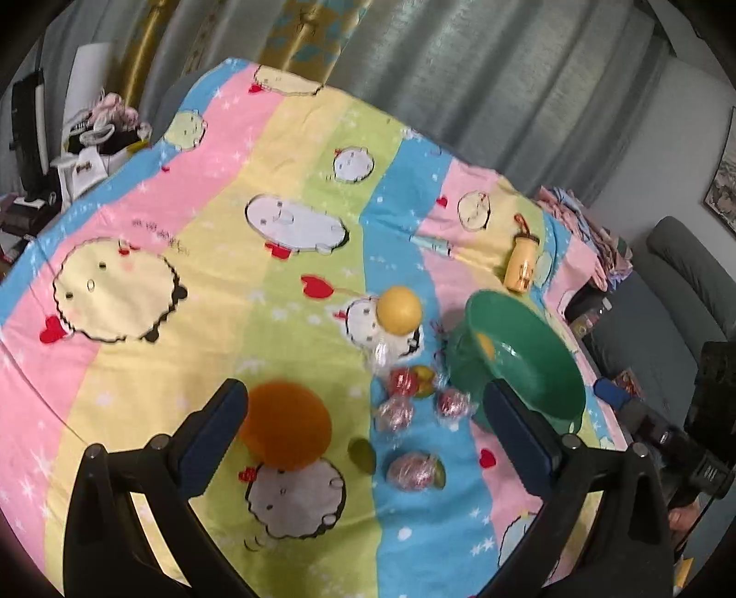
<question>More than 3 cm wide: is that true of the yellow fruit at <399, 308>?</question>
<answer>Yes.</answer>
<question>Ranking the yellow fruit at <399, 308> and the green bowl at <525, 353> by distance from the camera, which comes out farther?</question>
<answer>Comparing the green bowl at <525, 353> and the yellow fruit at <399, 308>, the more distant object is the green bowl.</answer>
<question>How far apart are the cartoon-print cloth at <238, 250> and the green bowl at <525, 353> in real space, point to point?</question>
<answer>The estimated distance from the green bowl at <525, 353> to the cartoon-print cloth at <238, 250> is 42.8 cm.</answer>
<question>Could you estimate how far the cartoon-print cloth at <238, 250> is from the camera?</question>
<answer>From the viewpoint of this photo, the cartoon-print cloth at <238, 250> is 30.9 cm away.</answer>
